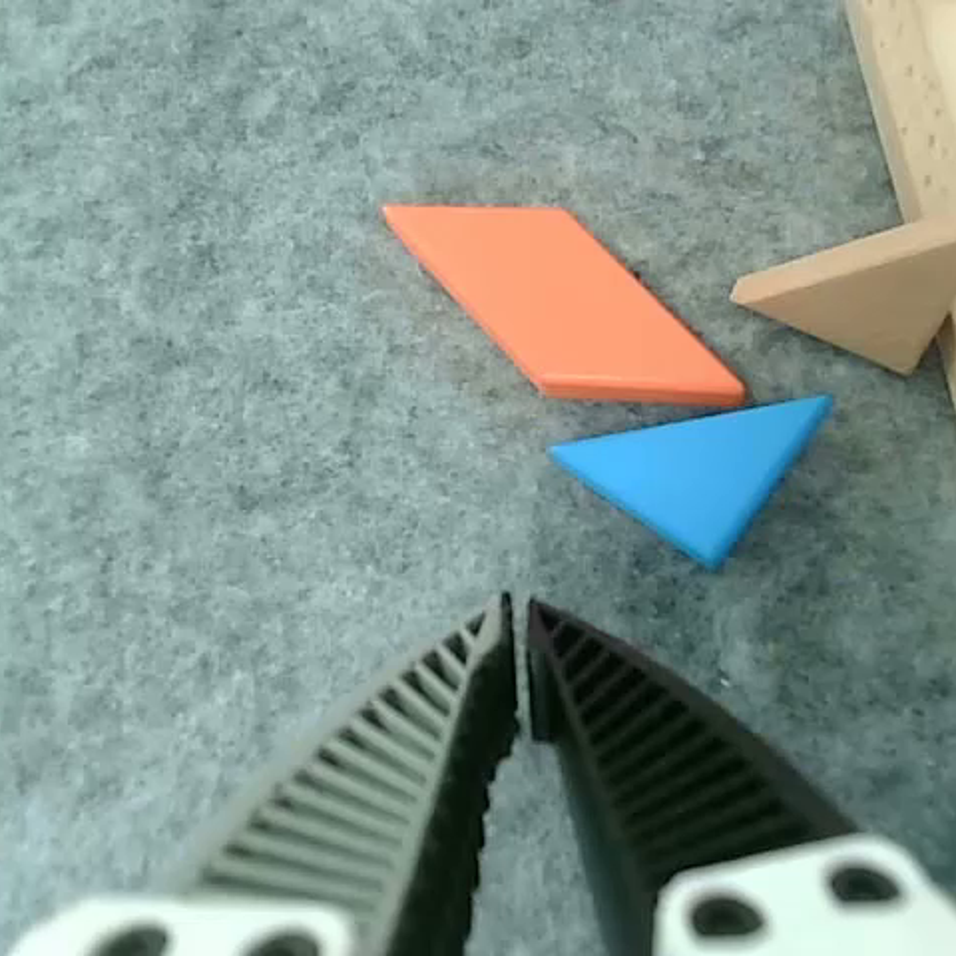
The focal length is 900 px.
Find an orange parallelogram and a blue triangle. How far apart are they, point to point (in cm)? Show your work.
Orange parallelogram: pixel (572, 317), depth: about 15.7 cm
Blue triangle: pixel (696, 478), depth: about 14.7 cm
Gap across the image: about 3.5 cm
Depth gap = 15.7 - 14.7 = 1.0 cm
Total distance = sqrt(gap across the image^2 + depth gap^2) = sqrt(3.5^2 + 1.0^2) = 3.6 cm
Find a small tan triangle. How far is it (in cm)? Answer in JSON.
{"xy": [877, 293], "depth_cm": 14.6}
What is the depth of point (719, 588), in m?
0.151
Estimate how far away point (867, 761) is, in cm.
14.3
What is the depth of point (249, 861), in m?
0.083
